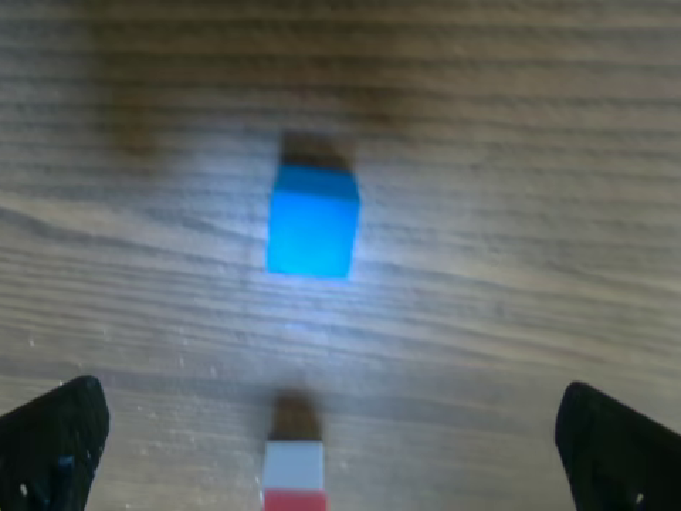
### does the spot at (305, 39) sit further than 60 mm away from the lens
yes

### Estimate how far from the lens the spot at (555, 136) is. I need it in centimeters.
15.6 cm

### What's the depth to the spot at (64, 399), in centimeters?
8.3 cm

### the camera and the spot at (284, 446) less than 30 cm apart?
yes

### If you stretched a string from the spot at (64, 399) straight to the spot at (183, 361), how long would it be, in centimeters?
10.7 cm

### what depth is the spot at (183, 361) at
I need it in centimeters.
18.8 cm

